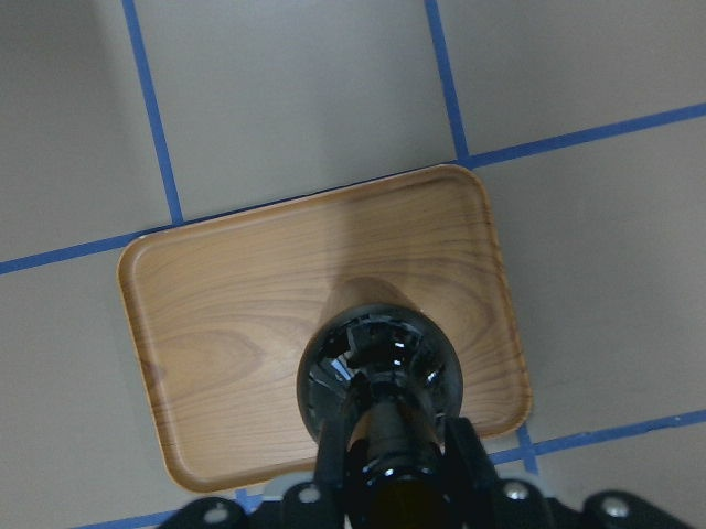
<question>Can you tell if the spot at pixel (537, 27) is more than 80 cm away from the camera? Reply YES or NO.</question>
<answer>NO</answer>
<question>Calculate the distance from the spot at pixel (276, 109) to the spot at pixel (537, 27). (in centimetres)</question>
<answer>22.1 cm</answer>
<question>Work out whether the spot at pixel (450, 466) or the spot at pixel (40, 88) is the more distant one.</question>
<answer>the spot at pixel (40, 88)</answer>
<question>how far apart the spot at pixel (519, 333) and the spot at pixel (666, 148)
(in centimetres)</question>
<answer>18.9 cm</answer>
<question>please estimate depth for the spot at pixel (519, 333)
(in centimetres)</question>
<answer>41.8 cm</answer>
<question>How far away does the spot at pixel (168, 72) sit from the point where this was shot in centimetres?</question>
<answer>42.4 cm</answer>
